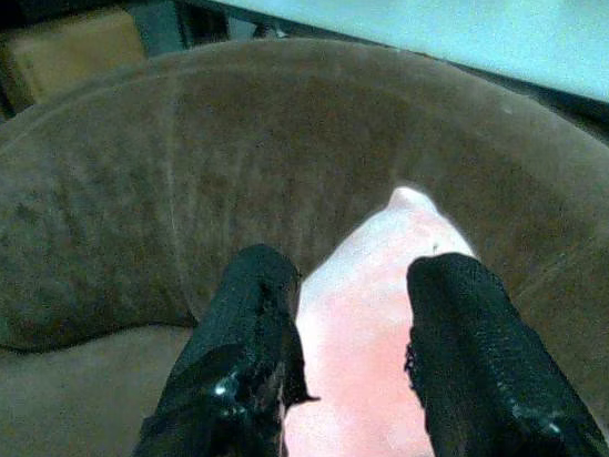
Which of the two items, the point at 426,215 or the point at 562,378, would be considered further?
the point at 426,215

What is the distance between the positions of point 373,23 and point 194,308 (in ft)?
1.467

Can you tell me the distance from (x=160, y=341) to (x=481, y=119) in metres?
0.501

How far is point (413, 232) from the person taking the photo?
30.4 centimetres

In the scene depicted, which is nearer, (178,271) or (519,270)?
(519,270)

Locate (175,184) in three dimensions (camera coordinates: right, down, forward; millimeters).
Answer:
(-154, -52, 543)

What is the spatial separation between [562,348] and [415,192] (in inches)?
5.95

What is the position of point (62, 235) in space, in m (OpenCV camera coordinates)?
(-0.296, 0.009, 0.558)

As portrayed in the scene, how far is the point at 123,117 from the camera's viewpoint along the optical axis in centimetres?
54.4

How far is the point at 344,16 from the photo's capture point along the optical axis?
2.025 feet

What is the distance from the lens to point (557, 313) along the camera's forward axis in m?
0.293

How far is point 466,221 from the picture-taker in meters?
0.358

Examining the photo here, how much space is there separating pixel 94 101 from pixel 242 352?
0.573m

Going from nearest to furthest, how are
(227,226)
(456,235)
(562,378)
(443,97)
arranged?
1. (562,378)
2. (456,235)
3. (443,97)
4. (227,226)

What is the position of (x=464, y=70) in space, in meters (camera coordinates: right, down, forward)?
(0.169, -0.167, 0.468)

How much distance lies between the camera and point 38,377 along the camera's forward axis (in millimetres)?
588

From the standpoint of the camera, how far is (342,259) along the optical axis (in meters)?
0.326

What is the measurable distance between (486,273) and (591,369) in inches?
9.59

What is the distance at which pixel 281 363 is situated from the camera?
67 millimetres

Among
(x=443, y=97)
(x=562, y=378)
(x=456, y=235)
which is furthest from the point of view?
(x=443, y=97)

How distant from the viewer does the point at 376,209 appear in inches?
16.27

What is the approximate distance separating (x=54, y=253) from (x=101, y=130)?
16.3cm

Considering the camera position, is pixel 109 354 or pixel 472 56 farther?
pixel 109 354
